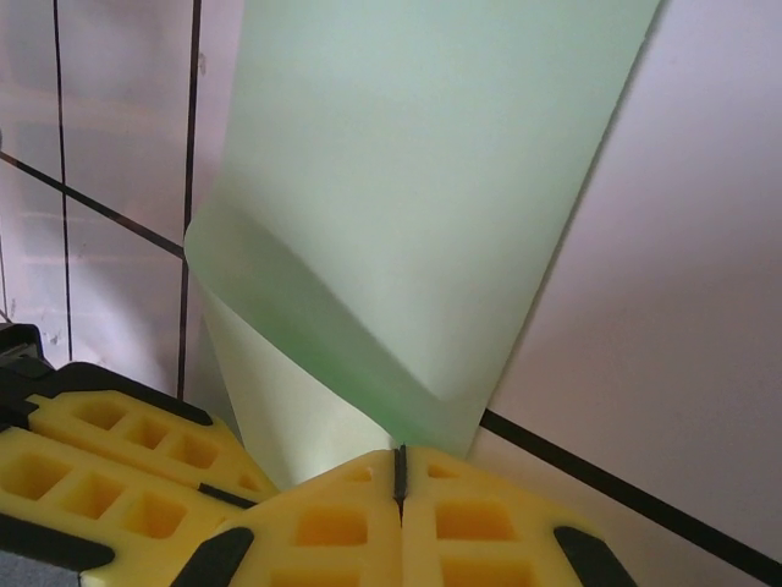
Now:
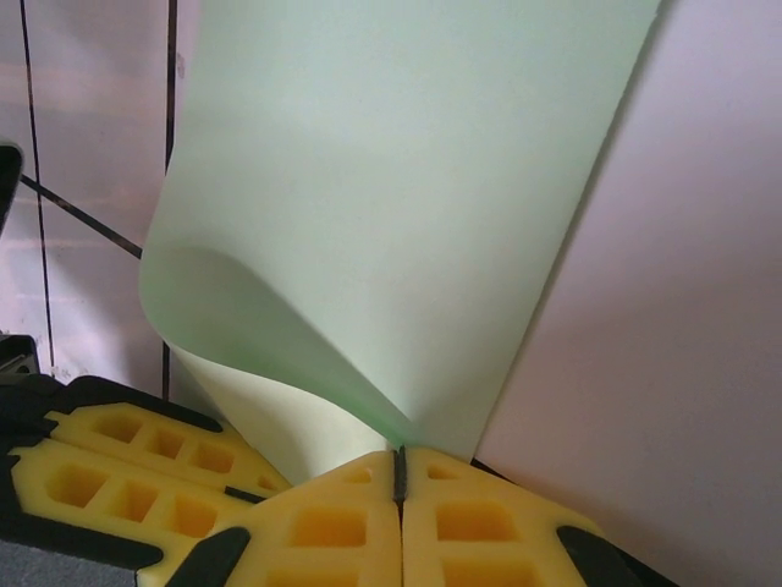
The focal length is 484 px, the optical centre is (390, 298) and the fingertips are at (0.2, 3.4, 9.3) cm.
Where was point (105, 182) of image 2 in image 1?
[130, 179]
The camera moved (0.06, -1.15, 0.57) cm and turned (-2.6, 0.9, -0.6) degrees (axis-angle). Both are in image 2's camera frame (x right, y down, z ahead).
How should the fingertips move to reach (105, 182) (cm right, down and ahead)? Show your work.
Match in image 1: (130, 179)
Lens distortion: small
With the camera's turn undone = (130, 179) rotated by (2.6, -0.9, 0.6) degrees = (118, 151)
Parallax in y = 151 - 182 = -31 px
Pixels from centre = 151 - 298 = -147 px
Depth = (focal length · move down - pixels from centre · move ahead) / parallax = (484 · (-1.15) - (-147) · 0.57) / (-31) = (-556.6 - (-83.79)) / (-31) = -472.81 / (-31) = 15.3 cm
Right of the camera = (x - centre x) · depth / focal length = (105 - 390) · 15.3 / 484 = -9.0 cm
Down from the camera = (y - centre y) · depth / focal length = (182 - 298) · 15.3 / 484 = -3.7 cm
From the fingertips = (right, down, depth) - fingertips = (-9.0, -3.7, 15.3) - (0.2, 3.4, 9.3) = (-9.2, -7.1, 6.0) cm
If I closed now, would that point be between the fingertips? no
